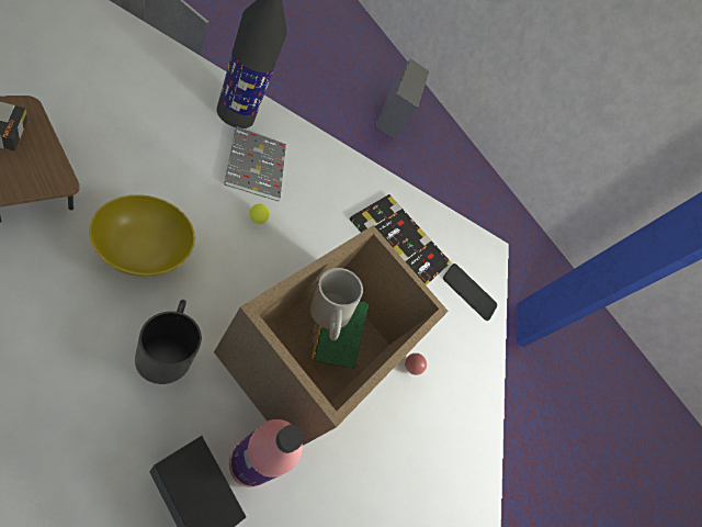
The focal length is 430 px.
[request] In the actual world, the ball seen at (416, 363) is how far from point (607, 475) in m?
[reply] ~2.023 metres
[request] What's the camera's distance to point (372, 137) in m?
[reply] ~2.808 metres
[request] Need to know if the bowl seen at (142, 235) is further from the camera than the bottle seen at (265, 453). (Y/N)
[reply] Y
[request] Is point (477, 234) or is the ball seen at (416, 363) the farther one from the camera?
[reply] Point (477, 234)
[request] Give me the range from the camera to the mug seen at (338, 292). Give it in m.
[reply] ~0.734 metres
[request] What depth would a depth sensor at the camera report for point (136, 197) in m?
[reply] ~0.729 metres
